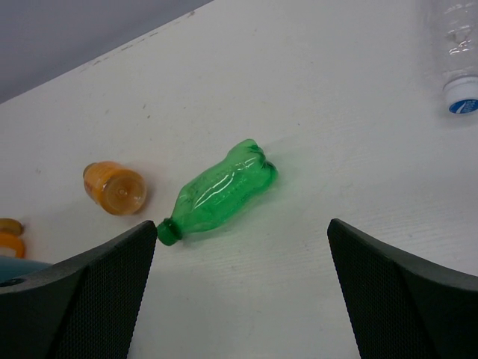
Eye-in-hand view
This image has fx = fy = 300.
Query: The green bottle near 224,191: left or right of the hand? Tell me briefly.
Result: My answer: left.
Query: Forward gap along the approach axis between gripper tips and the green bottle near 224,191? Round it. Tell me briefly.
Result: Approximately 12 cm.
